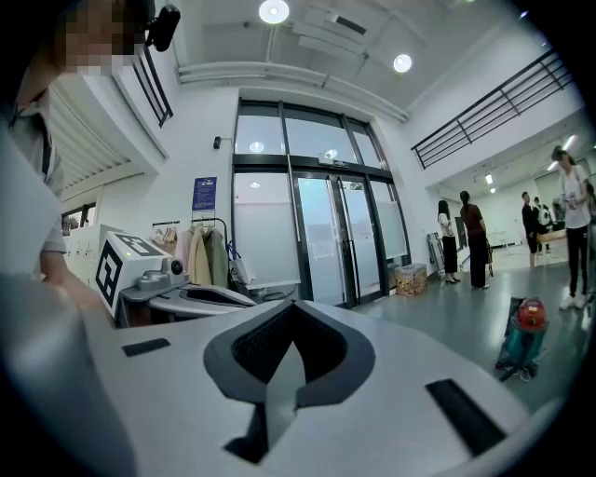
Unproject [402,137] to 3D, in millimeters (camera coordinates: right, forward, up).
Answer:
(3309, 3201, 2952)

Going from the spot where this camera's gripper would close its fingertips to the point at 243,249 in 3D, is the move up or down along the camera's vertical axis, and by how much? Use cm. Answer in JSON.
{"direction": "down", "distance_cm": 16.9}

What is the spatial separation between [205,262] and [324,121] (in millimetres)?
3709

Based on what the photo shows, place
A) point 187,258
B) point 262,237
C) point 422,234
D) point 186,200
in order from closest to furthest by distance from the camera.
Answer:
1. point 187,258
2. point 186,200
3. point 262,237
4. point 422,234

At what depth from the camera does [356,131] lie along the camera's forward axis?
10.066 ft

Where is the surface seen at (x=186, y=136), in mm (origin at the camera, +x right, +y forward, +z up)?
(-1671, 1600, 1501)

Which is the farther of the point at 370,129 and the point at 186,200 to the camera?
the point at 370,129

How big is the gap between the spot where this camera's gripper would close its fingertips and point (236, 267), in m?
1.43

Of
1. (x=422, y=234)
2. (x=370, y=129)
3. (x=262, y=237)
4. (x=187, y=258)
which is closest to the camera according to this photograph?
(x=187, y=258)

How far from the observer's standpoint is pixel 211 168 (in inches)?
64.78

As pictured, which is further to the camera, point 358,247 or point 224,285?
point 358,247

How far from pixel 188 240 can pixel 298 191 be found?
173.0 centimetres

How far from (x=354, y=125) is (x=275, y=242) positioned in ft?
12.37

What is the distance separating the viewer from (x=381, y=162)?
10.131ft

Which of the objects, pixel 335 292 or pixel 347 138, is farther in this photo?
pixel 347 138

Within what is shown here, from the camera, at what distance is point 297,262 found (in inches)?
82.70

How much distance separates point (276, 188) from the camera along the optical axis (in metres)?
2.20

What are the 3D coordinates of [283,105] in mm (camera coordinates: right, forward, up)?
(-260, 2588, 2942)

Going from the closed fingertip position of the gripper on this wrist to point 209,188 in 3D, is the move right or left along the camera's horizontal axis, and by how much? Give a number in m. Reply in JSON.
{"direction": "left", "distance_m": 1.088}

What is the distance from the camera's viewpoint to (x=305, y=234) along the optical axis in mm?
2192

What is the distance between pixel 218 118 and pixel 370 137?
12.185 feet

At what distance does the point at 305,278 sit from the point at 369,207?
188.0 centimetres

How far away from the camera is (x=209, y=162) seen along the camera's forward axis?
5.411 feet

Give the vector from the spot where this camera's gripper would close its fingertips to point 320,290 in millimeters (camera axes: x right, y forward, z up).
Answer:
(415, 2013, -842)

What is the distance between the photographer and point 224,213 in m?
1.61

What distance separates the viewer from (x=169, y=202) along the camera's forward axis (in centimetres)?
142.5

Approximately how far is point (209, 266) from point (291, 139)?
2.57 meters
